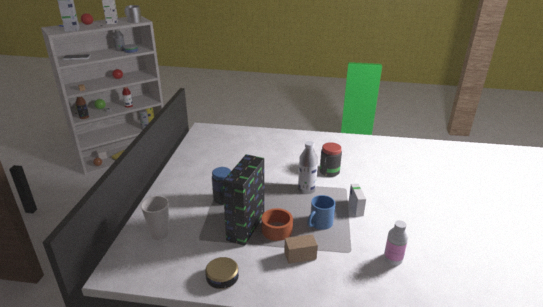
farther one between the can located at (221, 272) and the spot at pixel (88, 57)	The spot at pixel (88, 57)
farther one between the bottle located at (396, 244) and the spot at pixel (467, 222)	The spot at pixel (467, 222)
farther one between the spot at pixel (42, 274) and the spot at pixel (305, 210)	The spot at pixel (42, 274)
